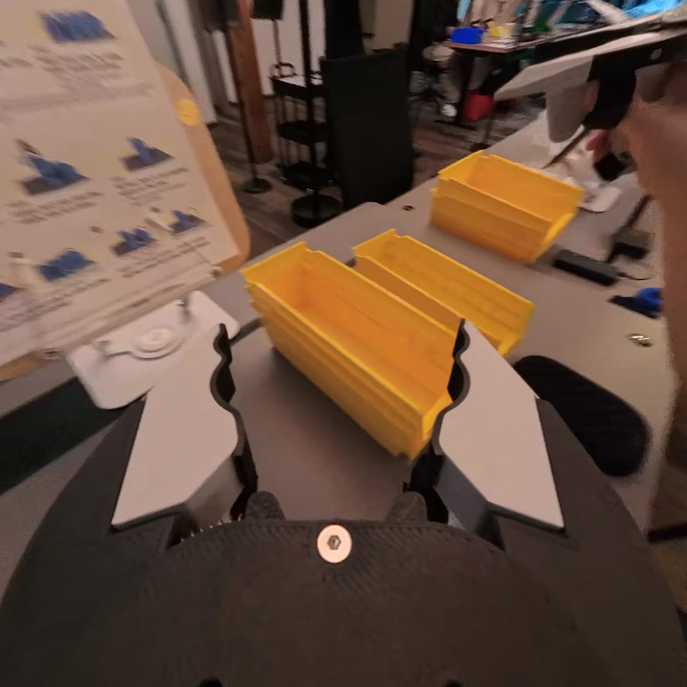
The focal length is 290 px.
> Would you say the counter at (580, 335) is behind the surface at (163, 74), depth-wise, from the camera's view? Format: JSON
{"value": true}
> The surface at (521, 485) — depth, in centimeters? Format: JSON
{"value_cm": 6.3}
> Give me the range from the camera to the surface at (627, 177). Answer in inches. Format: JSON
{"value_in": 41.7}
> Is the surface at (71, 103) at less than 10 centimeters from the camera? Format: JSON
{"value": false}
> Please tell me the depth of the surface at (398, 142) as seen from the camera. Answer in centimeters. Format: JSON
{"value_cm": 105.3}
